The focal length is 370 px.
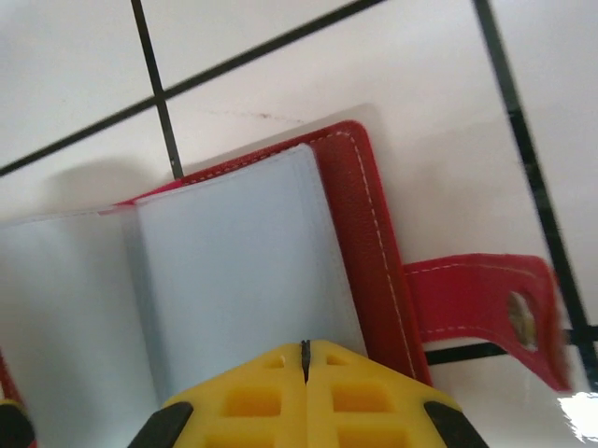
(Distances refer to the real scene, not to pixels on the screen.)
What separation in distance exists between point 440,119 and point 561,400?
77 millimetres

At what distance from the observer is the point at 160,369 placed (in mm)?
113

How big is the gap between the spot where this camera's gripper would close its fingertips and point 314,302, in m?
0.016

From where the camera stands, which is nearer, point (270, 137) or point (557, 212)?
point (557, 212)

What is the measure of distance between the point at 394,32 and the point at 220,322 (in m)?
0.095

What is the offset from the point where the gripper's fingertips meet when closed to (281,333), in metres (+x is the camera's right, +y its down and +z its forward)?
(-0.007, -0.005, 0.009)

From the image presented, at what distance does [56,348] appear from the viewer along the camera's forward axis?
0.109 m

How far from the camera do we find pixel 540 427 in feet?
0.303

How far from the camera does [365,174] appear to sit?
101 mm

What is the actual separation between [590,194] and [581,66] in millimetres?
31

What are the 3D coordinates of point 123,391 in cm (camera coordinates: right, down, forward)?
(-5.3, 5.0, 11.1)

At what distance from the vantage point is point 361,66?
10.4cm

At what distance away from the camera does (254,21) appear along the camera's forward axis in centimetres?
11.3

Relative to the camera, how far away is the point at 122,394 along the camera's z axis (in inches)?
4.38

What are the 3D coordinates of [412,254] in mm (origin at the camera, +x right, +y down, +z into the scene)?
(31, 7, 101)

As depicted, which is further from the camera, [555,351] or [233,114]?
[233,114]

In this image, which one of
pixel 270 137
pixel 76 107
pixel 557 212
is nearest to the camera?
pixel 557 212

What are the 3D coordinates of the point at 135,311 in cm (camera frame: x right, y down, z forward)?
(-5.1, 2.6, 11.4)

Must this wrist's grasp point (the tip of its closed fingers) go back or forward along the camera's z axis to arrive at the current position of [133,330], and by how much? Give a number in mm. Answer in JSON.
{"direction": "forward", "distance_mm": 20}

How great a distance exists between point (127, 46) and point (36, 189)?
0.068 meters

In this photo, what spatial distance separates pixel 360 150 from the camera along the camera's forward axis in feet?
0.334

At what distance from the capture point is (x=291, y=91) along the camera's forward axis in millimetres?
110

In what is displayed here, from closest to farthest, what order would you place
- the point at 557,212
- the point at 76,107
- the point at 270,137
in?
the point at 557,212, the point at 270,137, the point at 76,107

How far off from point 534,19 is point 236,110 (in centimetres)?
8.3

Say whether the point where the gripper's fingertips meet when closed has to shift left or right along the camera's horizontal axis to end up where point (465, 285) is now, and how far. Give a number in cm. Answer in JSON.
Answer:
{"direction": "right", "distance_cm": 4.1}

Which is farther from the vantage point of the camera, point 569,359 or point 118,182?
point 118,182

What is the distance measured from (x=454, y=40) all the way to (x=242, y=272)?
84mm
